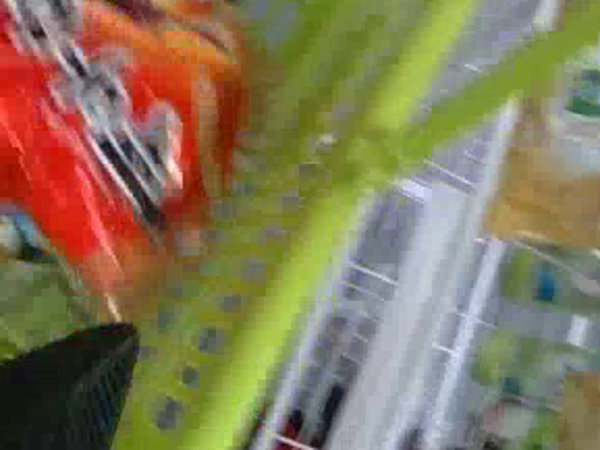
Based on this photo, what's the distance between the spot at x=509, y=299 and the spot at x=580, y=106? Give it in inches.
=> ~12.3 inches
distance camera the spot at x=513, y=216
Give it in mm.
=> ~498 millimeters
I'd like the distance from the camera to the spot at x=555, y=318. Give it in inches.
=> ~28.0 inches
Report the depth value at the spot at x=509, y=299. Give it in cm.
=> ~75.2 centimeters
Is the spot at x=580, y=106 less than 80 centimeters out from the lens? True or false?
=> true
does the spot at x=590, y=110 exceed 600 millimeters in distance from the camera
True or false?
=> false
